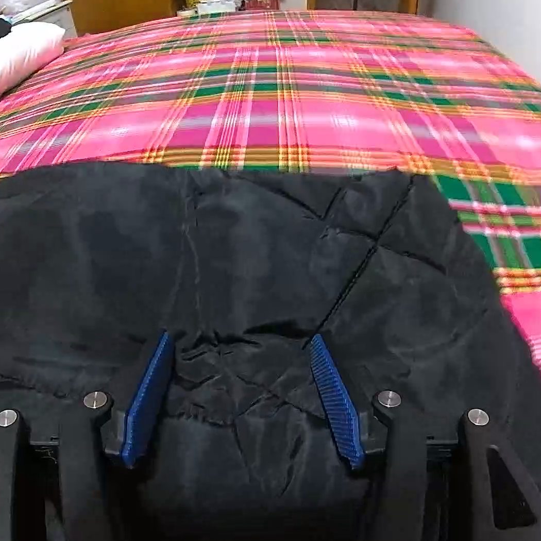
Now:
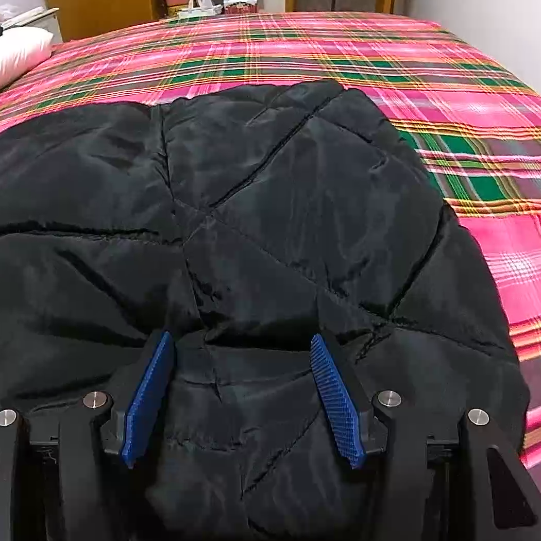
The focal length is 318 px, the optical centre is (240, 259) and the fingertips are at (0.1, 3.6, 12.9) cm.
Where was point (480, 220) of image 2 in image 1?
[531, 297]
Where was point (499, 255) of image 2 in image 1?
out of view
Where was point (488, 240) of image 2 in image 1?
[535, 320]
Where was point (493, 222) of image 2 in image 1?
out of view
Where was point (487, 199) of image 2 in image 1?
[538, 267]
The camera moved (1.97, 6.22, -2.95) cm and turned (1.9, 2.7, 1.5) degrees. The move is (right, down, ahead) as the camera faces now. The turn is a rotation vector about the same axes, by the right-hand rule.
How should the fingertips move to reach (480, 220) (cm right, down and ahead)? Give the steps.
Match in image 1: (531, 297)
Lens distortion: too large to triangulate
Depth ≈ 21.3 cm
Right of the camera ≈ 20.6 cm
Down from the camera ≈ -3.3 cm
From the fingertips = (right, down, depth) − fingertips = (20.6, -3.3, 21.3) − (0.1, 3.6, 12.9) = (20.5, -6.9, 8.4) cm
If I closed now, would that point be between the fingertips? no
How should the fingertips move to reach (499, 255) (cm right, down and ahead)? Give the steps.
Match in image 1: out of view, so can't triangulate
Depth ≈ 18.9 cm
Right of the camera ≈ 20.5 cm
Down from the camera ≈ -0.3 cm
From the fingertips = (right, down, depth) − fingertips = (20.5, -0.3, 18.9) − (0.1, 3.6, 12.9) = (20.4, -3.9, 6.0) cm
If I closed now, would that point be between the fingertips? no
